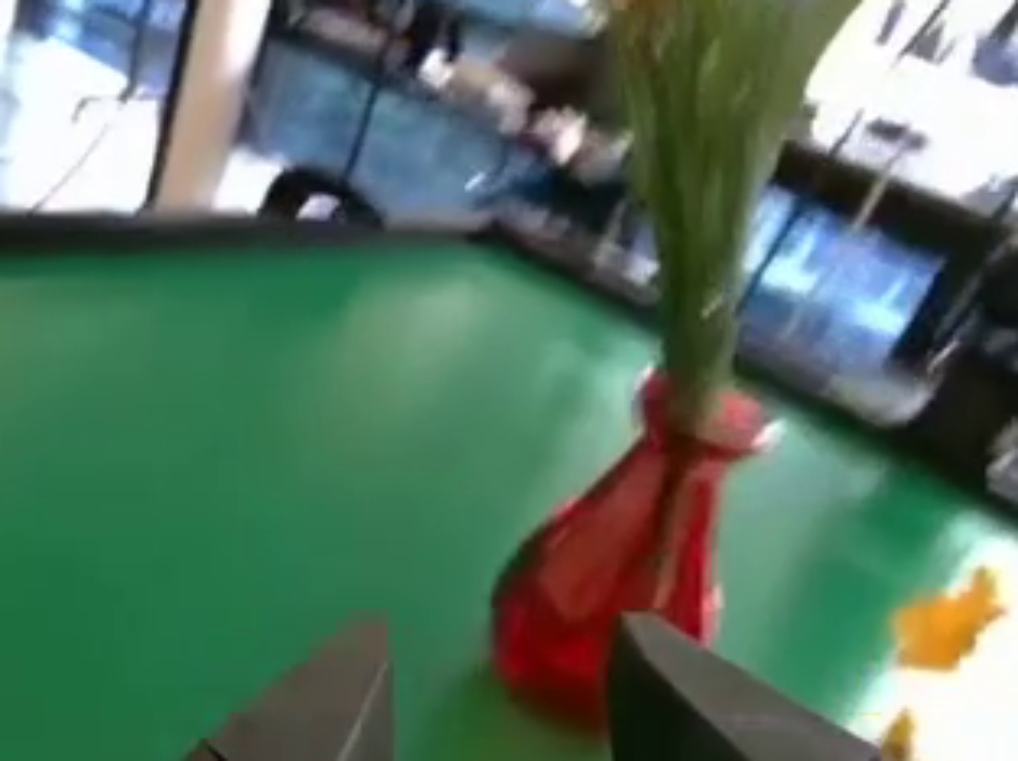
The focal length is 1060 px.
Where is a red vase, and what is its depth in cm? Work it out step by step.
Pixel: (626, 560)
Edge pixels: (531, 708), (755, 400)
Size in pixels = √((755 - 531)² + (708 - 400)²) = 381 px
Real size ≈ 11.5 cm
Distance = focal length × real size / size in pixels = 1060 × 11.5 / 381 = 32.0 cm
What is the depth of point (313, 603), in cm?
33.8
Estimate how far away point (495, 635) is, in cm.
33.6
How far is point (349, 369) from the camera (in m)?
0.52
